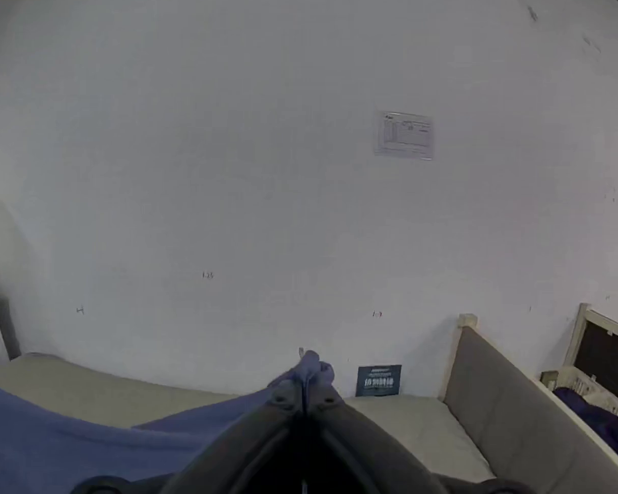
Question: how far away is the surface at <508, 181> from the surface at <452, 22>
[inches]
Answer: Roughly 26.2 inches.

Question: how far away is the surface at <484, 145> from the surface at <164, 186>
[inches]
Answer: Roughly 45.6 inches.

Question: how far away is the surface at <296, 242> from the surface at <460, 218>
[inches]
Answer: Roughly 23.2 inches.

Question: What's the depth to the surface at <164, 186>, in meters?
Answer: Roughly 0.915 meters.

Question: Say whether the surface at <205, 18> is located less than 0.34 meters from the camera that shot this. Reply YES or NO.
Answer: NO.

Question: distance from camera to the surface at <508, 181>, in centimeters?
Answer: Roughly 92.1 centimeters.

